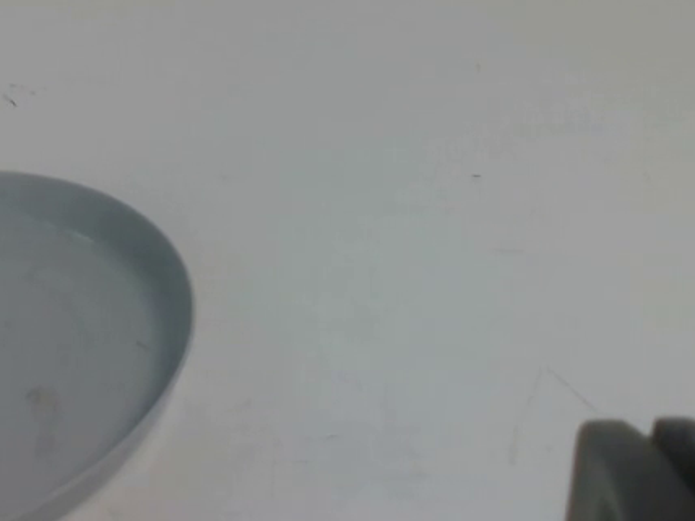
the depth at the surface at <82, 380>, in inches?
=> 12.8 in
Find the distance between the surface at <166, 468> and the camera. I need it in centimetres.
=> 29.9 cm
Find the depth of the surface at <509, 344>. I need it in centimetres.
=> 35.3 cm
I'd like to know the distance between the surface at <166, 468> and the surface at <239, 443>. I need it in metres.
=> 0.025 m
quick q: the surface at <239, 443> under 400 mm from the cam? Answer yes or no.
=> Yes
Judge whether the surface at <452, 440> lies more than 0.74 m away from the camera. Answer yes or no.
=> No
